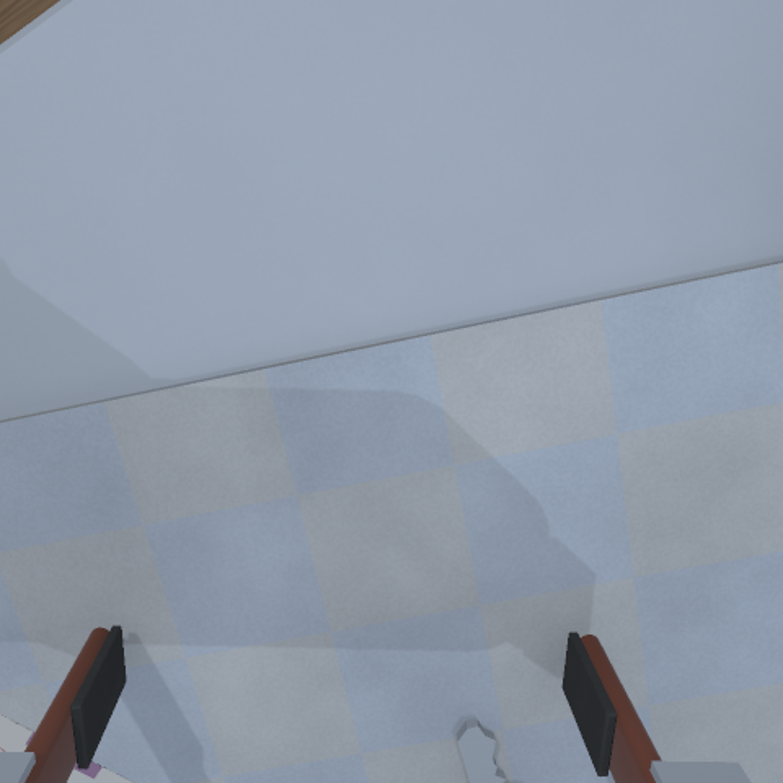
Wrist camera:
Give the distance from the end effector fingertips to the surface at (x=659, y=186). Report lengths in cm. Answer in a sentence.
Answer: I estimate 11.8cm.
